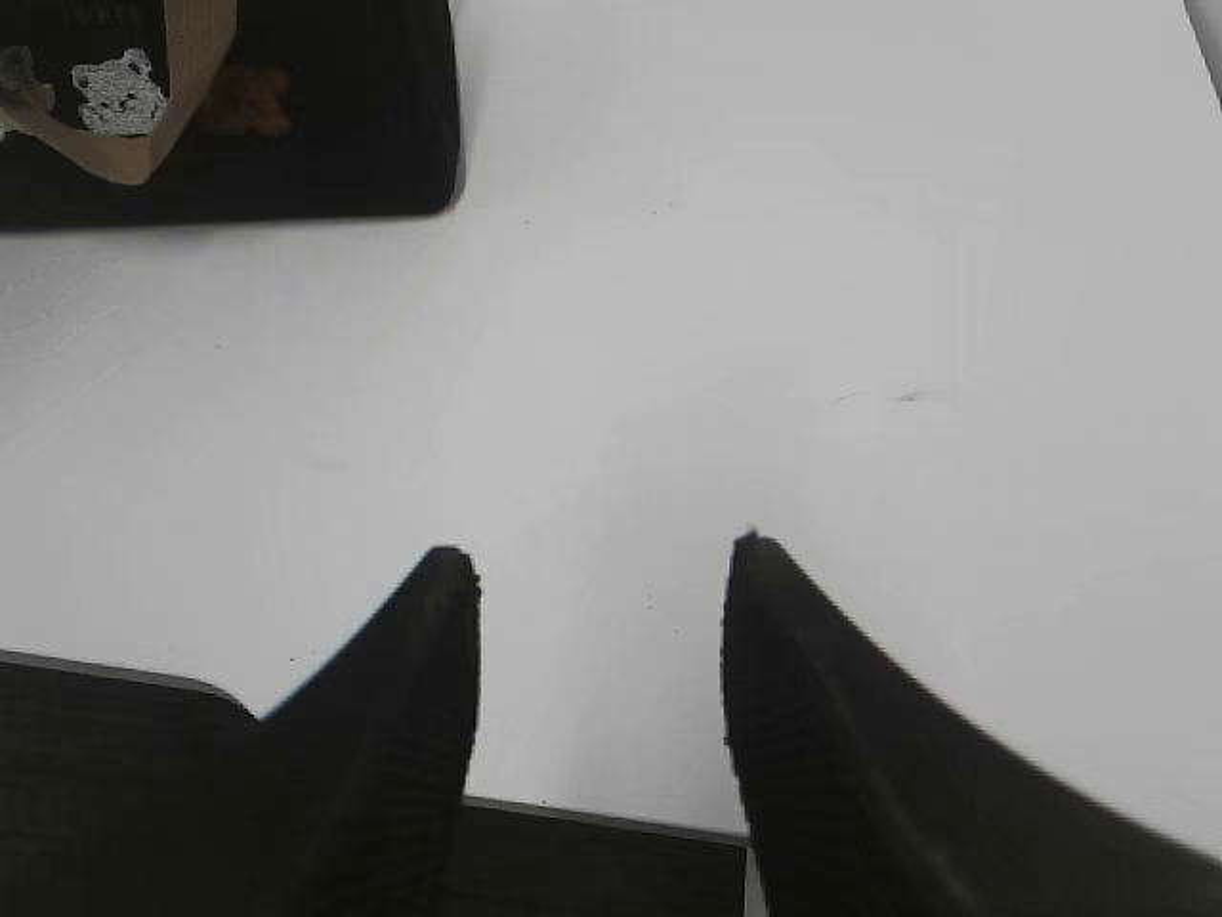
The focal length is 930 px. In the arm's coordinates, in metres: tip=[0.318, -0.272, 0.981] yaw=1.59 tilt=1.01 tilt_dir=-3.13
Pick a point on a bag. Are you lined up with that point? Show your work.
Bag: at (134, 104)
Going straight down, the gripper lands at: (585, 871)
Gap right in the image ≈ -0.185 m
Gap up in the image ≈ 0.278 m
Image right, in the arm's axes = (cos(yaw), sin(yaw)) = (cos(1.59), sin(1.59)) = (-0.019, 1.000)
Image up, in the arm's axes = (-sin(yaw), cos(yaw)) = (-1.000, -0.019)
Move = gap right × image right + gap up × image up = -0.185 × (-0.019, 1.000) + 0.278 × (-1.000, -0.019) = (-0.274, -0.190) m
Target = tip + move = (0.318, -0.272) + (-0.274, -0.190) = (0.044, -0.462) m
Distance to move = √((-0.274)² + (-0.190)²) = 0.333 m
Lined up (within 0.02 m)? 0.333 ≥ 0.02, so no
